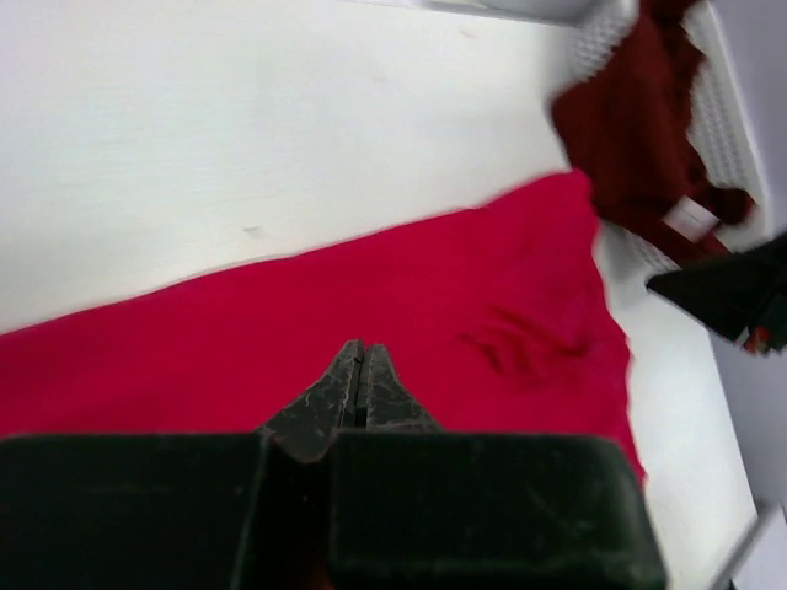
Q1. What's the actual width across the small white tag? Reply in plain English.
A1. The small white tag measures 1.6 in across.

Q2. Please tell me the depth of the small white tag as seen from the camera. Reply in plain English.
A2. The small white tag has a depth from the camera of 18.5 in.

